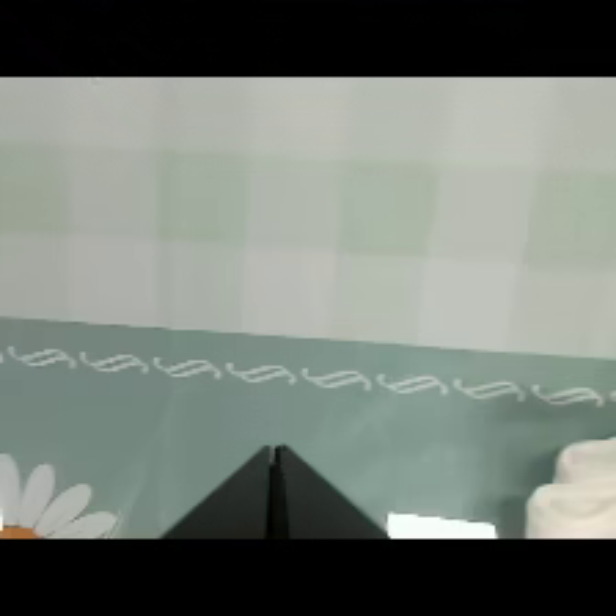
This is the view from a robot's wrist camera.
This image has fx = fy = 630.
Query: Depth reading at the spot at (499, 147)?
(a) 18 inches
(b) 6 inches
(c) 11 inches
Result: (c)
Query: Find out if the spot at (265, 133) is farther than 20 inches from the camera
(a) No
(b) Yes
Result: (a)
Query: What is the true 3D distance from the spot at (298, 273) to the spot at (394, 279)?
(a) 2 inches
(b) 1 inch
Result: (a)
Query: From where this photo was taken, how far away is the spot at (298, 273)?
(a) 12 inches
(b) 7 inches
(c) 2 inches
(d) 4 inches
Result: (a)
Query: What distance separates the spot at (394, 279) from the camera?
(a) 7 inches
(b) 12 inches
Result: (b)
Query: Report the point-to-point distance between the spot at (213, 202) and the spot at (499, 147).
(a) 8 inches
(b) 5 inches
(c) 12 inches
Result: (b)
